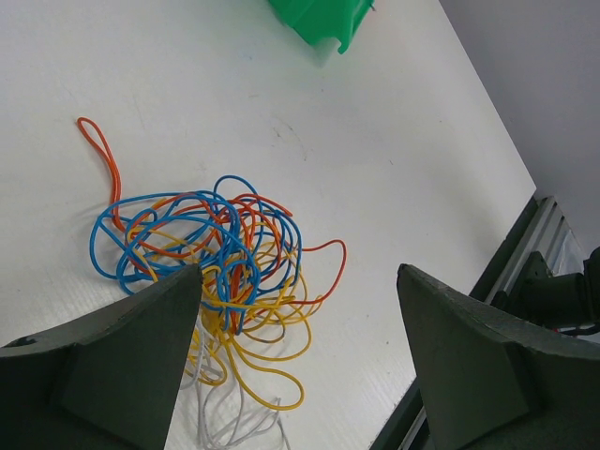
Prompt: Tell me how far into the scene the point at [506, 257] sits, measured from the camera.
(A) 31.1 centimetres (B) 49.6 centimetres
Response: B

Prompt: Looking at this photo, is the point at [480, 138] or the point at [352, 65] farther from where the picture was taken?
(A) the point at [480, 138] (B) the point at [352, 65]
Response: A

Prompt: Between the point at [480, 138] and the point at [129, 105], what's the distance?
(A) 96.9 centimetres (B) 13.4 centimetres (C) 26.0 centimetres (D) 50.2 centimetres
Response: D

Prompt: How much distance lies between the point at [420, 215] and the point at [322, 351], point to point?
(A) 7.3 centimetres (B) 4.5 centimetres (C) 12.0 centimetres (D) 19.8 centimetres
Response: D

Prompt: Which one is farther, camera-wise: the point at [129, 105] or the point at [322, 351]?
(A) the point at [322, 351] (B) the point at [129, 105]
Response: A

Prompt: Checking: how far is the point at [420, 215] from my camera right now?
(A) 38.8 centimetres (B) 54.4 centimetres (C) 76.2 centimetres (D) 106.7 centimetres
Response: A

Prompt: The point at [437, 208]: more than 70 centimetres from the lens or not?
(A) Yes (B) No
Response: B

